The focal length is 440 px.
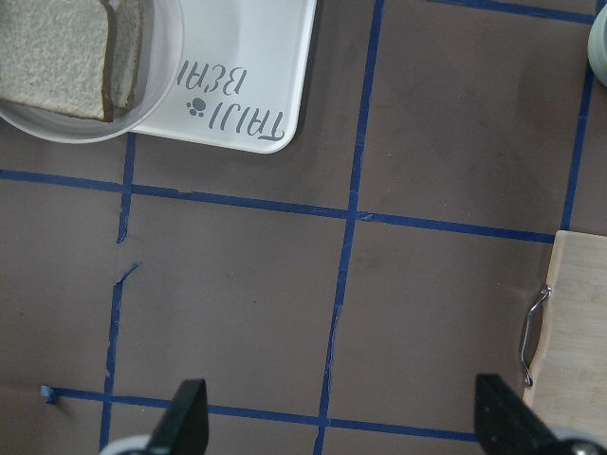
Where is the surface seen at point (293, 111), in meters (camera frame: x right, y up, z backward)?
(-0.013, 0.122, -0.464)

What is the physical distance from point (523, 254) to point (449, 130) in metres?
0.160

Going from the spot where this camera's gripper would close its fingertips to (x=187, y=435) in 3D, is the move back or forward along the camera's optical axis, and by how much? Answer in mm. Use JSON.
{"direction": "back", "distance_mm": 39}

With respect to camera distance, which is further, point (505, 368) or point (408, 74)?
point (505, 368)

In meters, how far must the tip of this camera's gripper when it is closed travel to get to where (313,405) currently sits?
0.370

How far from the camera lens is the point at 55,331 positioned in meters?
0.488

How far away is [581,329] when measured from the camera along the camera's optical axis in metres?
0.480

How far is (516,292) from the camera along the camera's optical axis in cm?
49.1

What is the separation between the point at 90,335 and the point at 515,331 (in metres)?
0.474

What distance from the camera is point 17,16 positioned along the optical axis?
41.1 cm

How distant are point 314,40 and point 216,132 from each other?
0.464 ft

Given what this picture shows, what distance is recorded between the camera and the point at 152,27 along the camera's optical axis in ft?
1.479

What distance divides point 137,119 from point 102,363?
0.891 feet

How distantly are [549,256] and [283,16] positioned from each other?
38.9 cm

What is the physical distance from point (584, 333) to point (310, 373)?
11.96 inches

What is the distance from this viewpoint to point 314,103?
47.0cm

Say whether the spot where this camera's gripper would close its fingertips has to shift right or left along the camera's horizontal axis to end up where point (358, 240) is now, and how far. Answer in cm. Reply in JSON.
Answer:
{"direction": "right", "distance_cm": 4.6}

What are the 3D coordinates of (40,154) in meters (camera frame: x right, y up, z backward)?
(-0.284, 0.078, -0.470)

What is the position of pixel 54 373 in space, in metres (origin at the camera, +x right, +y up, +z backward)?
(-0.281, -0.164, -0.493)

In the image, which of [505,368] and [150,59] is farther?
[505,368]

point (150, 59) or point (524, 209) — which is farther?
point (524, 209)

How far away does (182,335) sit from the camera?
490mm

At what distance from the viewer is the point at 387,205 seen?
48.1 cm

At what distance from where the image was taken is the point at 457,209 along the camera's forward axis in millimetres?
483

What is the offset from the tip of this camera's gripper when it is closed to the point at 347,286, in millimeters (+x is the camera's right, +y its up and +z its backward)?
(35, -8, -329)
